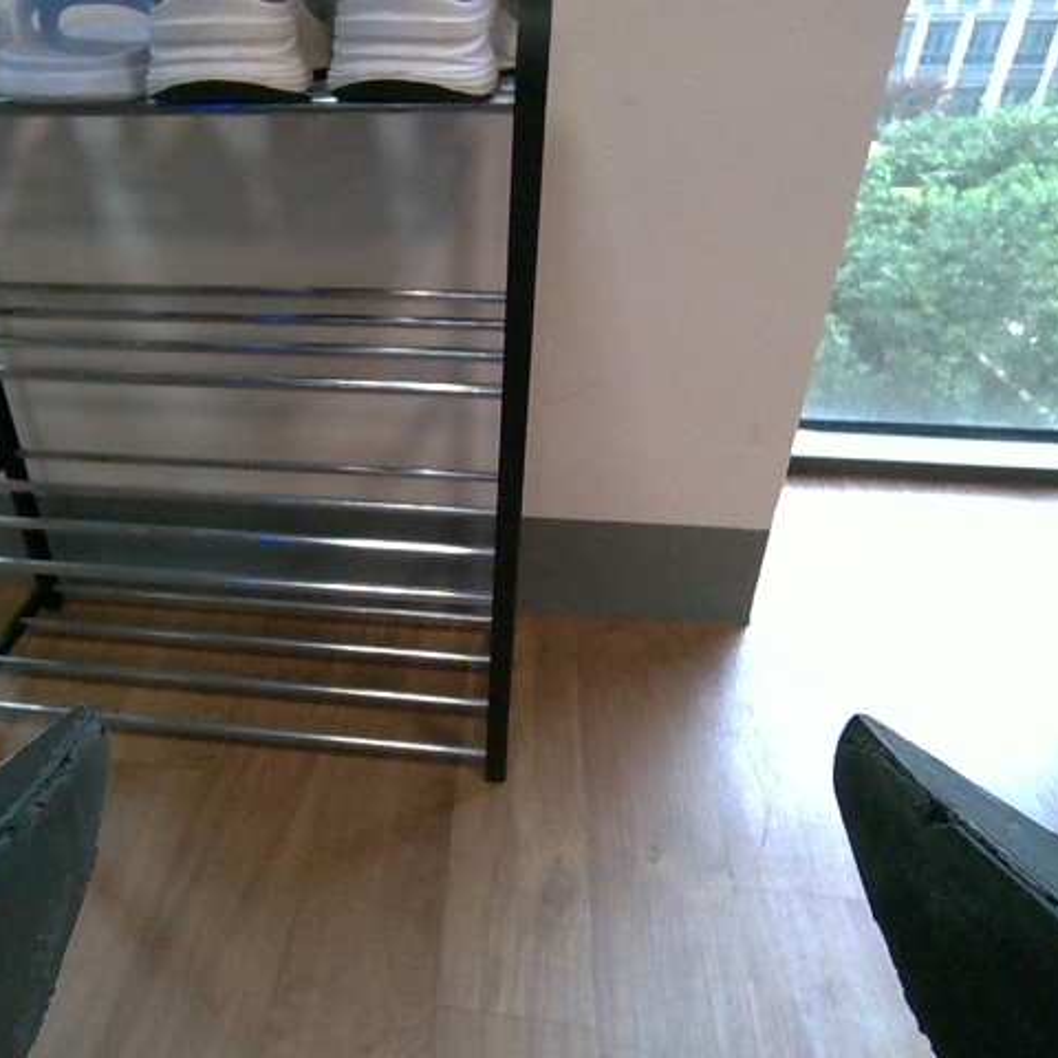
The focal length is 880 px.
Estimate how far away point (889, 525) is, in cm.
106.4
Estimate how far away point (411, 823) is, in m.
0.724
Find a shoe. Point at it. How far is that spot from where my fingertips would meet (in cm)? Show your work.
Where the fingertips would meet: pixel (470, 736), depth: about 10.0 cm
Shoe: pixel (397, 49), depth: about 48.1 cm
Forward = object depth - fingertip depth = 48.1 - 10.0 = 38.1 cm
Right of the fingertips: about -1.0 cm
Down from the fingertips: about -29.3 cm
Distance = sqrt(forward^2 + right^2 + down^2) = sqrt(38.1^2 + (-1.0)^2 + (-29.3)^2) = 48.1 cm
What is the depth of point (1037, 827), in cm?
7.7
